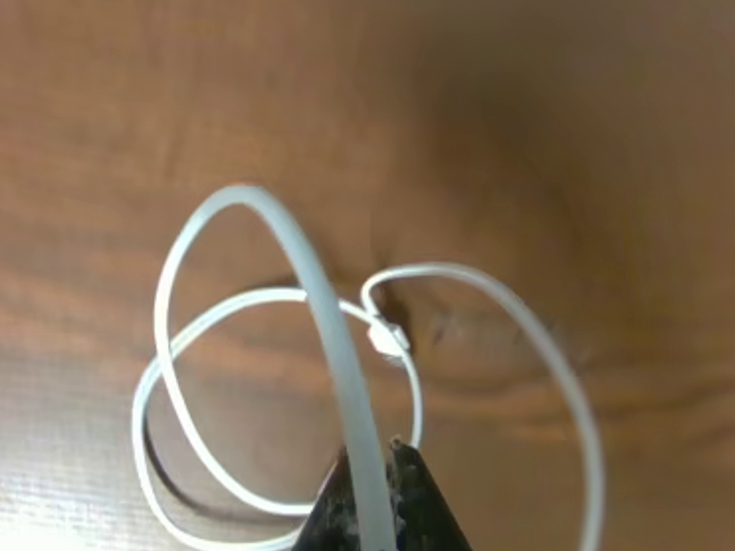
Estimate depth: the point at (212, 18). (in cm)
28.0 centimetres

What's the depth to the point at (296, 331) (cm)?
28.5 centimetres

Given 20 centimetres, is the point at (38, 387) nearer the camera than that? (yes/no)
No

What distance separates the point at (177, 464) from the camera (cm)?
27.5 centimetres

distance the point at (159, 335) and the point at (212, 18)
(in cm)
13.9 centimetres

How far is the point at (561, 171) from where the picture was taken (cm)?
30.8 centimetres

